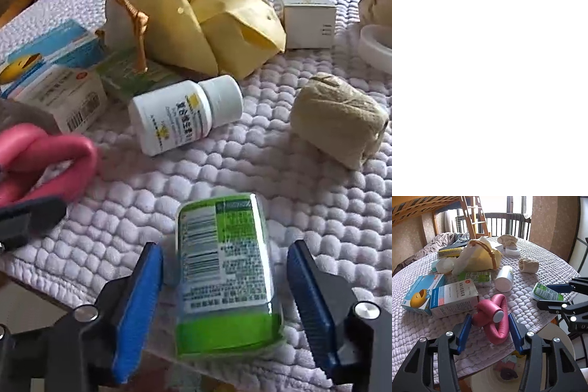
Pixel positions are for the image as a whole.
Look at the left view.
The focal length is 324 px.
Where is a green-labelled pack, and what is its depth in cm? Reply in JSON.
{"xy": [224, 273], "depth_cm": 10.4}
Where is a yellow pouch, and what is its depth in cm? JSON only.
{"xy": [211, 26], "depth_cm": 16.6}
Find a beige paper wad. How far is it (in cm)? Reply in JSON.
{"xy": [339, 118], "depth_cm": 13.4}
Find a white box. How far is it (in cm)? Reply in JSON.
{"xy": [302, 10], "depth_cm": 19.5}
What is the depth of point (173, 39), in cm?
17.1
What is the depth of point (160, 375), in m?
0.361
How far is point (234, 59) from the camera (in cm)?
18.0
